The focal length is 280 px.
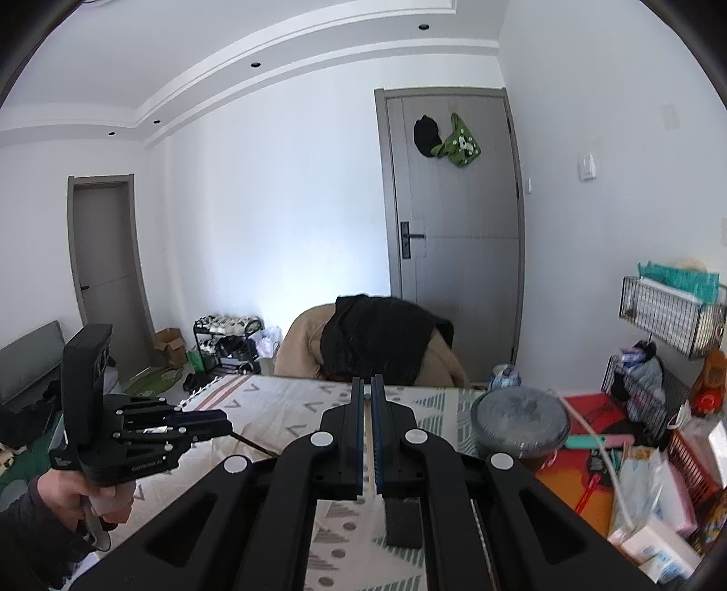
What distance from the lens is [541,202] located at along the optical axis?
3.818ft

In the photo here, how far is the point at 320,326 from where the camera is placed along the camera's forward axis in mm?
795

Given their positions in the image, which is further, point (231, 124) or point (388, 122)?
point (231, 124)

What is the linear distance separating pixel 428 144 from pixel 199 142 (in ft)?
6.267

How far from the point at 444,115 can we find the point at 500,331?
147.8 cm

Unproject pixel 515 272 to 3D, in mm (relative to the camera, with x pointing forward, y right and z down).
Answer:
(1607, 981, -258)

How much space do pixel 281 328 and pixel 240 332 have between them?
332mm

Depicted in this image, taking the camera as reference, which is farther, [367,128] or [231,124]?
[231,124]

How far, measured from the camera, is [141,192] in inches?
81.70

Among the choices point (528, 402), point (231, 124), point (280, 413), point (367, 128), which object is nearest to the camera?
point (528, 402)

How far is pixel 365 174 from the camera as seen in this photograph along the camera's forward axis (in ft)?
5.369

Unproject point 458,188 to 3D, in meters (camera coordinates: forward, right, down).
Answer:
(1.533, 0.584, -0.757)

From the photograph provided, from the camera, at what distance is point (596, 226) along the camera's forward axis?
0.691 m

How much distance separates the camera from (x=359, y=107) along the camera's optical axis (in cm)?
148.8

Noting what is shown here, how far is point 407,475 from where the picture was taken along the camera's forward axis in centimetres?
6.8

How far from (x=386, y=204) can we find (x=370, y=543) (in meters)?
1.698

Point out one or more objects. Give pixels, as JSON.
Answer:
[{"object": "chopstick", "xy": [369, 454]}]

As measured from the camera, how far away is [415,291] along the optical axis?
179.6 centimetres
